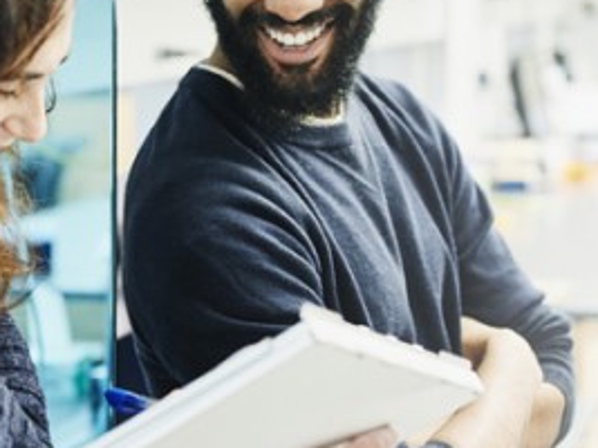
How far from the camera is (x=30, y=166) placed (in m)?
1.65

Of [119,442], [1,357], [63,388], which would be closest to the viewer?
[119,442]

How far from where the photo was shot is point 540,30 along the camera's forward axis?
21.4ft

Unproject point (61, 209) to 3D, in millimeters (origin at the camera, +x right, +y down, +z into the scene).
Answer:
(-244, -15, 1736)

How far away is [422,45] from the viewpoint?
461 cm

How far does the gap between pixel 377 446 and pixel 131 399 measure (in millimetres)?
277

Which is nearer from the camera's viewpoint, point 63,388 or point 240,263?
point 240,263

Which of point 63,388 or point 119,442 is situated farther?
point 63,388

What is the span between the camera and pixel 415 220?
5.00 ft

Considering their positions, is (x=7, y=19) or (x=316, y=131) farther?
(x=316, y=131)

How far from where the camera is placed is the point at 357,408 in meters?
1.04

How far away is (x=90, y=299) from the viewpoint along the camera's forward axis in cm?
173

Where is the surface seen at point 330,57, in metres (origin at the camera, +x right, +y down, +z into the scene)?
(0.03, -0.14, 1.42)

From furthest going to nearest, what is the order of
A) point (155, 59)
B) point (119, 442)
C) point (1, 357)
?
point (155, 59) → point (1, 357) → point (119, 442)

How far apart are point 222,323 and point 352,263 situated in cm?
16

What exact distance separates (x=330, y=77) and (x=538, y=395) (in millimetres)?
393

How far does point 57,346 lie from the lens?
1771 millimetres

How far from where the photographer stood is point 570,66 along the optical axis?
688 centimetres

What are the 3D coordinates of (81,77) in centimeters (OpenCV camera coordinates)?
(-20, -14, 156)

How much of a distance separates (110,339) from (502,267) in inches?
15.6

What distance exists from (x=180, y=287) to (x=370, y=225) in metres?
0.21

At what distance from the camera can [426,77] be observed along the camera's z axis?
465cm

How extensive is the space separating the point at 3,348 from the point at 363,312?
13.4 inches
